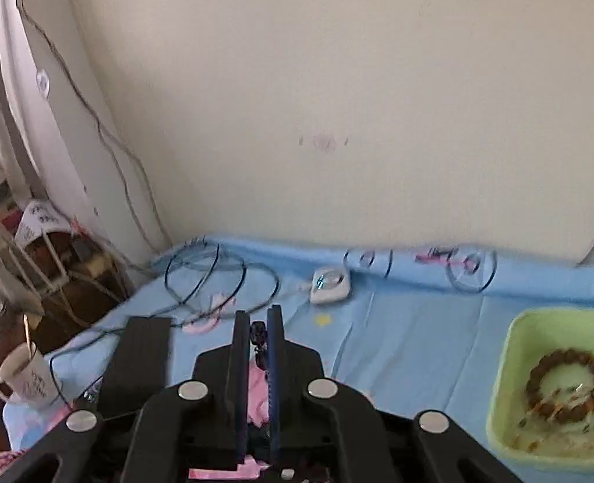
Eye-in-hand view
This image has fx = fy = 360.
The camera is separated from pixel x=493, y=184 by 39.9 cm.
From where the picture was taken, pixel x=505, y=51 is about 30.6 cm away.
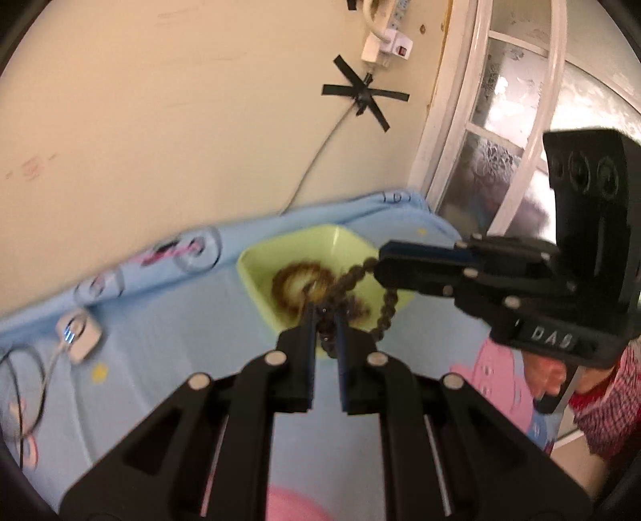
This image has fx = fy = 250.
The camera is separated from pixel x=195, y=182 by 28.5 cm.
From where the picture was taken, pixel x=408, y=322 is about 31.3 cm away.
